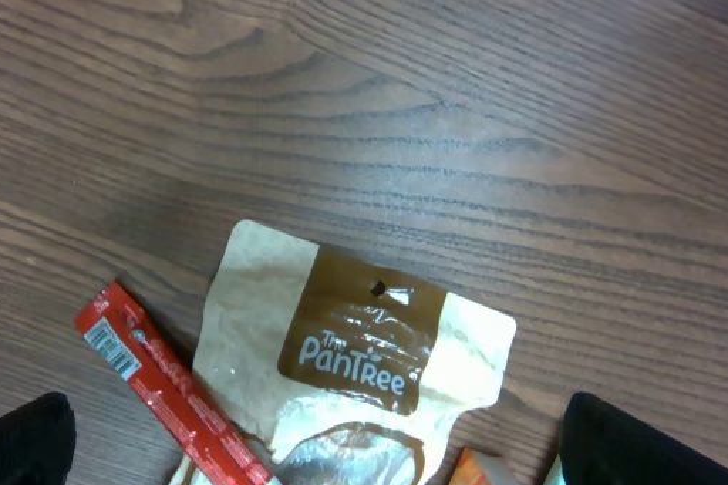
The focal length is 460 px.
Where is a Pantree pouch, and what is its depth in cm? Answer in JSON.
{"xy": [367, 340], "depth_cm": 22.1}
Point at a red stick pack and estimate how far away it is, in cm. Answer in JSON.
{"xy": [161, 390], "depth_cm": 22.7}
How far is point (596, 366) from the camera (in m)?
0.248
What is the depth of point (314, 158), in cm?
22.7
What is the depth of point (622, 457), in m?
0.071
